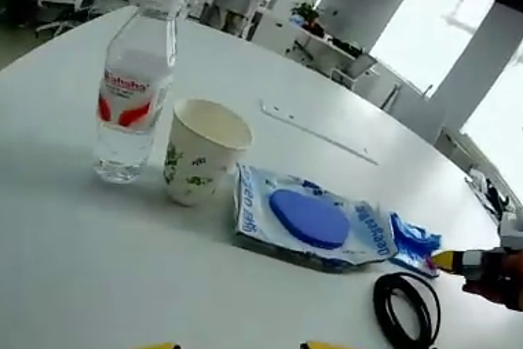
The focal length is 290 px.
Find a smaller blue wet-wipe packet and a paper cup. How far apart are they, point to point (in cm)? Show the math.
Smaller blue wet-wipe packet: pixel (412, 242), depth ~ 38.3 cm
Paper cup: pixel (205, 151), depth ~ 21.9 cm
Gap across the image ~ 29.8 cm
Depth gap = 38.3 - 21.9 = 16.4 cm
Straight-line distance = sqrt(gap across the image**2 + depth gap**2) = sqrt(29.8**2 + 16.4**2) = 34.0 cm
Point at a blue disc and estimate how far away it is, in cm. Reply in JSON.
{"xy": [308, 218], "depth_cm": 31.6}
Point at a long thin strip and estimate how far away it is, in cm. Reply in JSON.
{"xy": [314, 133], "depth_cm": 53.2}
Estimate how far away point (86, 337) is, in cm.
15.9
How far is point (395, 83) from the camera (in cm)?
318.2
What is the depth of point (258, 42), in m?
2.763
